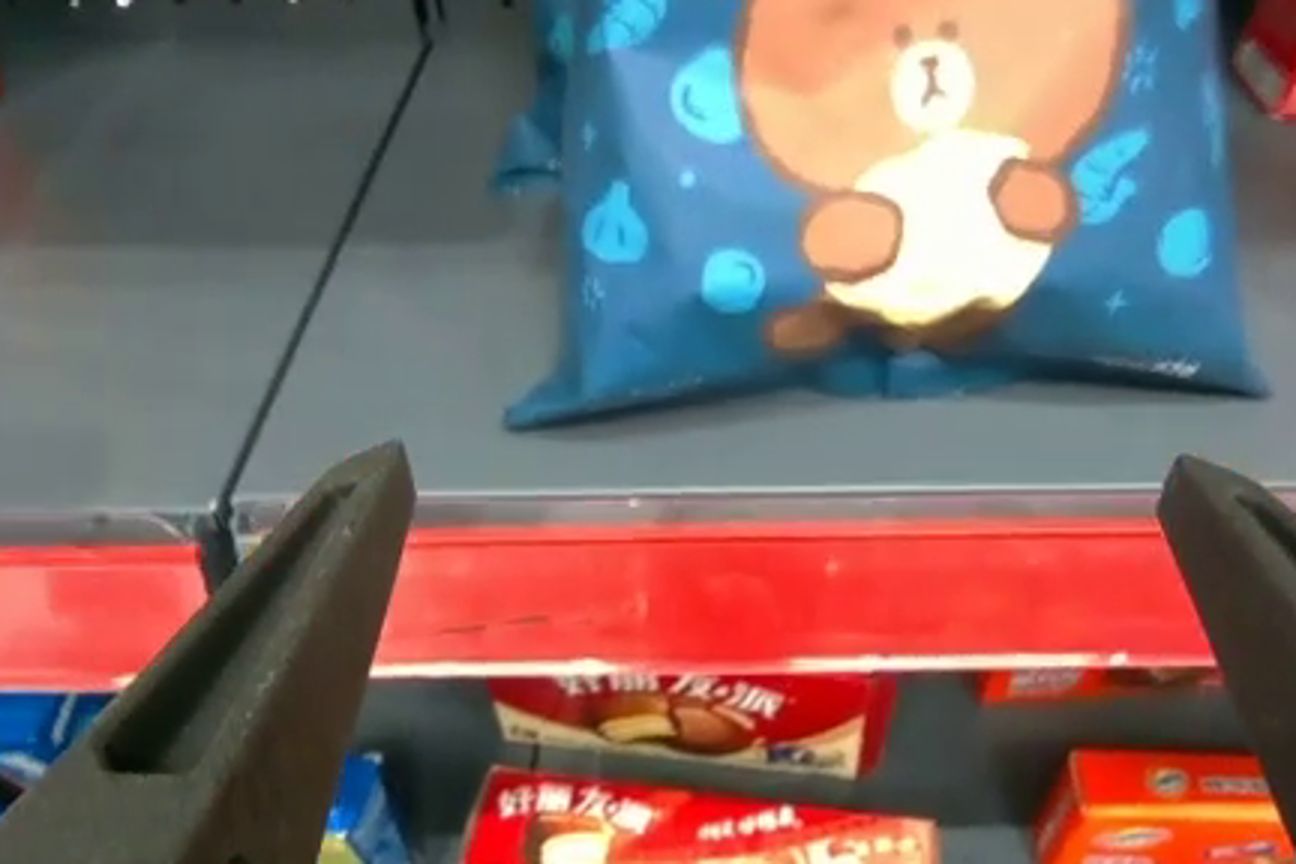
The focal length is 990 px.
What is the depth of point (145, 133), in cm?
38.3
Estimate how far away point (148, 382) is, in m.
0.283
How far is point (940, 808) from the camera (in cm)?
61.8
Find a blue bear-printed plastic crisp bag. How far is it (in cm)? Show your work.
Pixel: (898, 205)
Endpoints: (564, 197), (1226, 166)
Apparent size = √((1226 - 564)² + (197 - 166)²) = 663 px
Physical size ≈ 15.9 cm
Depth = focal length · physical size / apparent size = 990 · 15.9 / 663 = 23.7 cm
